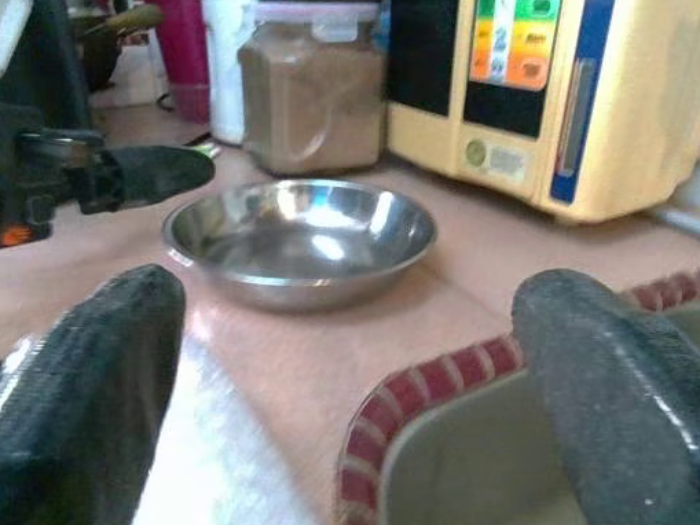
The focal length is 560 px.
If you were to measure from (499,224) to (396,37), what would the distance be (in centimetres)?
18.9

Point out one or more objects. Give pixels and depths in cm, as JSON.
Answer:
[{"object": "bowl", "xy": [297, 234], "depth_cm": 37.1}]

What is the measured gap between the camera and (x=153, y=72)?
777mm

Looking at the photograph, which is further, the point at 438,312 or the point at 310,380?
the point at 438,312

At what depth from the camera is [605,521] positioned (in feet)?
0.24

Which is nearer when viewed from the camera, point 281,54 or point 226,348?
point 226,348

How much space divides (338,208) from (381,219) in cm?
3.5

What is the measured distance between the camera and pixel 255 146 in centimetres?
50.5

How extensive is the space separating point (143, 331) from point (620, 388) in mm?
64

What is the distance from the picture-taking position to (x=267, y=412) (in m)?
0.22

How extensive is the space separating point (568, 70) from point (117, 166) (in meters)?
0.27

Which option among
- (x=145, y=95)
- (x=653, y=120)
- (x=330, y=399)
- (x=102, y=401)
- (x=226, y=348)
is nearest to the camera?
(x=102, y=401)

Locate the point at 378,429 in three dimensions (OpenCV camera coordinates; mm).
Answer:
(12, 68, 222)

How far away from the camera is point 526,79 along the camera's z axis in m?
0.36

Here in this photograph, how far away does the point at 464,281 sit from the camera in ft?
1.08

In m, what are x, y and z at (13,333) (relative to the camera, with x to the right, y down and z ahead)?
(-0.178, 0.037, 0.278)

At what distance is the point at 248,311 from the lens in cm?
29.4

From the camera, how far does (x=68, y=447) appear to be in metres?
0.06
